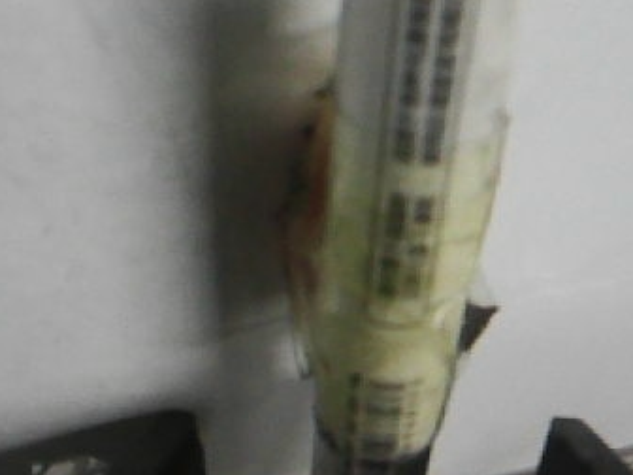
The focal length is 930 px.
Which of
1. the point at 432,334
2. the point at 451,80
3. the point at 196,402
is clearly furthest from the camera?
the point at 196,402

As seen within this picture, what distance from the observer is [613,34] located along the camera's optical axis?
119 mm

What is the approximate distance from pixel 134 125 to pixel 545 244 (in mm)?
76

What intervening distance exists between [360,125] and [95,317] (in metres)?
0.039

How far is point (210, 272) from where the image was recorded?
0.107m

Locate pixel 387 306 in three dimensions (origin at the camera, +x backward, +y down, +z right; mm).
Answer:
(-91, 7, 7)

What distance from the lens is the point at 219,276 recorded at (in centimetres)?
10.8

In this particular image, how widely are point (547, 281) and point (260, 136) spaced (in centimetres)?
7.0

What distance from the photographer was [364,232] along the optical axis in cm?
8.7

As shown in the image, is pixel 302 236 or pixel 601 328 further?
pixel 601 328

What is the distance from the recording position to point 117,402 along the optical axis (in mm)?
112

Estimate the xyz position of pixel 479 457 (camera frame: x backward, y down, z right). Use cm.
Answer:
(-18.2, 4.3, 3.2)

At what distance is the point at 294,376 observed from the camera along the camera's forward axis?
13.0 centimetres

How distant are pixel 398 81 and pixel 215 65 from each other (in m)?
0.022

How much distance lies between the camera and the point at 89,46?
8.1 centimetres

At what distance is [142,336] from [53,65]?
3.7 cm

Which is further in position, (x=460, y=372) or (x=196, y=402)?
(x=460, y=372)

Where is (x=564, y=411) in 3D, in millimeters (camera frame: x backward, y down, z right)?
(-190, 36, 51)

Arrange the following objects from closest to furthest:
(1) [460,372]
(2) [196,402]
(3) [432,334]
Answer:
(3) [432,334]
(2) [196,402]
(1) [460,372]

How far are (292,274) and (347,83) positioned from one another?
3.5 centimetres

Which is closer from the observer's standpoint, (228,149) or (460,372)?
(228,149)

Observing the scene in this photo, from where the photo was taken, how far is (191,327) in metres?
0.111

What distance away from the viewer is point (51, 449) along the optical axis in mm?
112
